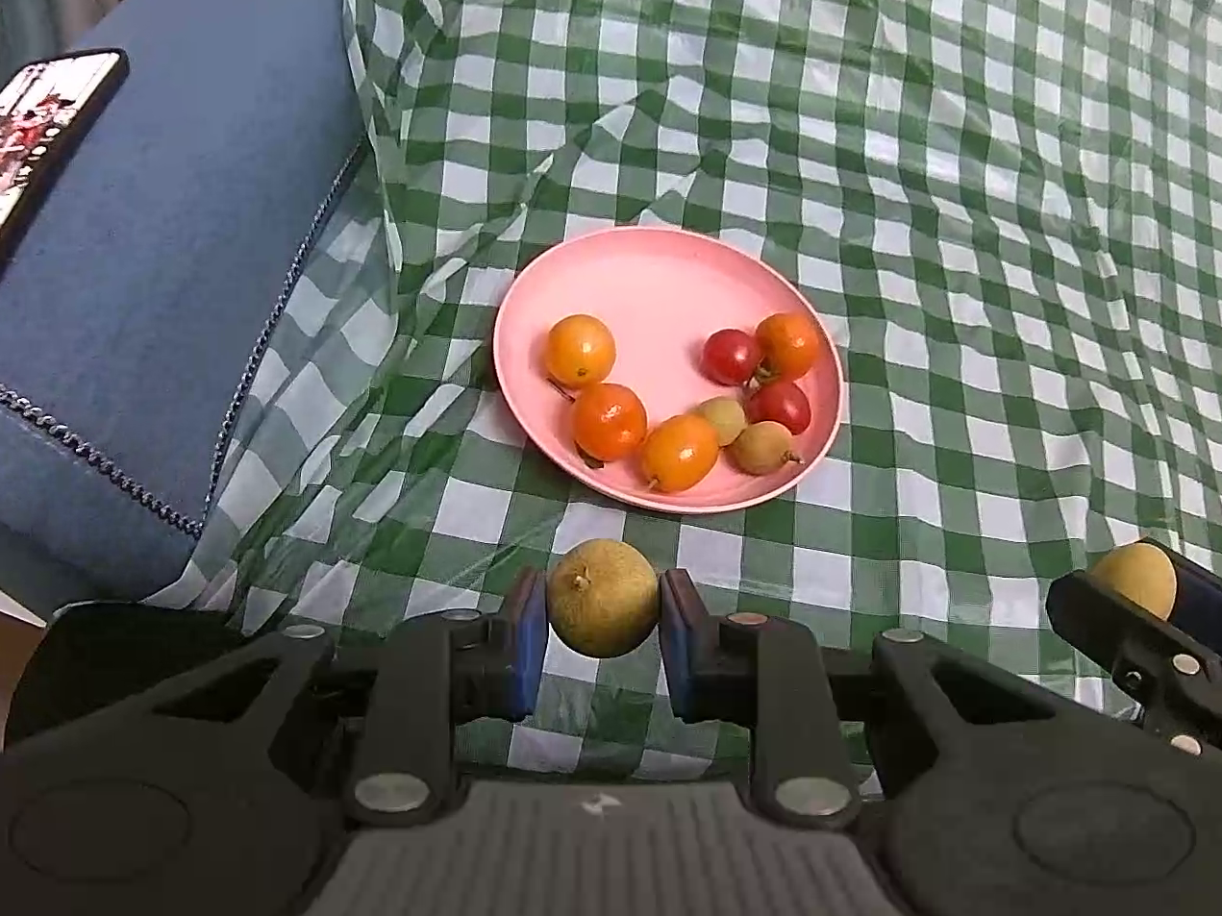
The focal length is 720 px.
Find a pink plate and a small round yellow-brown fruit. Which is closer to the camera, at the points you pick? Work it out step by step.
Pink plate: pixel (664, 287), depth ≈ 44.0 cm
Small round yellow-brown fruit: pixel (601, 595), depth ≈ 12.6 cm
Comparison: 12.6 < 44.0
Closer to the camera: small round yellow-brown fruit
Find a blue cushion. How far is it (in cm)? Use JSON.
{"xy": [131, 309], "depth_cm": 23.7}
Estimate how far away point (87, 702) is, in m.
0.21
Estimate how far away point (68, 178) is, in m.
0.23
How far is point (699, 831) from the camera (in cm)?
5.5
